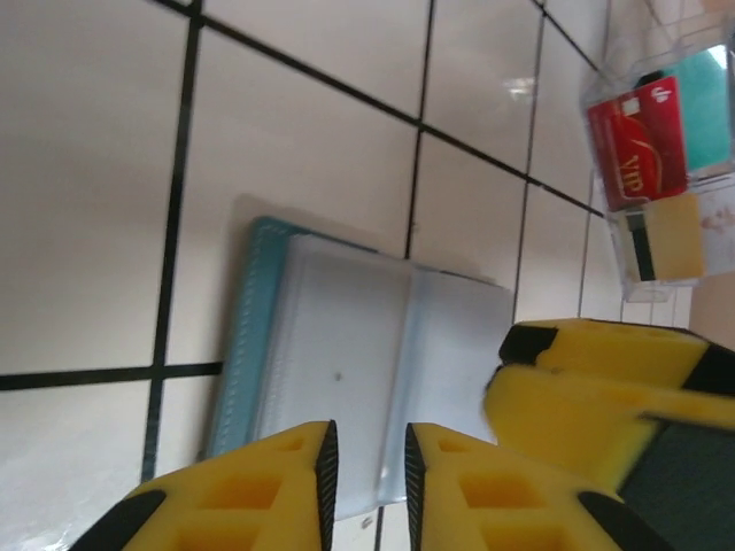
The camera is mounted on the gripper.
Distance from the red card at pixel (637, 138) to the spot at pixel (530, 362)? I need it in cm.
~23.8 centimeters
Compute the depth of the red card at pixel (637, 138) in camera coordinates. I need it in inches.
~12.4 inches
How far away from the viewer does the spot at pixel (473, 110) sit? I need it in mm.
~222 millimeters
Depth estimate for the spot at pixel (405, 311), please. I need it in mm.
~179 millimeters
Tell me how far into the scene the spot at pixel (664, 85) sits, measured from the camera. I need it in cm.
~29.2 centimeters
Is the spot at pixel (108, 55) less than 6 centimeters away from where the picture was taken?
No
